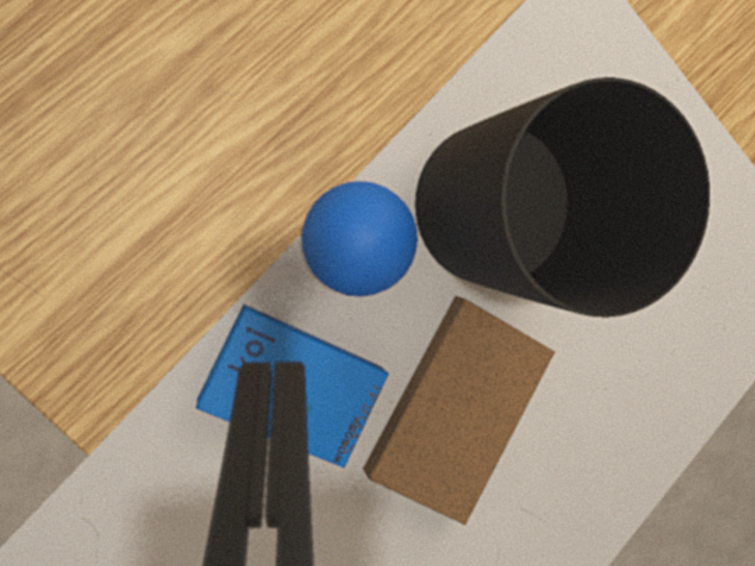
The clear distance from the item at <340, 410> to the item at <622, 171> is 5.8 centimetres.
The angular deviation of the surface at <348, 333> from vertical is 90°.
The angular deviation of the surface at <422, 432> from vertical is 90°.
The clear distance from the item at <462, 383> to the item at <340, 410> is 1.5 centimetres.
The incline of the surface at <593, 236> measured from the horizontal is 88°.
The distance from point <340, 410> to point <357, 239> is 8.8 centimetres.
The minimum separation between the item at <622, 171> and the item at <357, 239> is 1.1 centimetres.
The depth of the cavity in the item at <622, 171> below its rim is 8.1 centimetres.
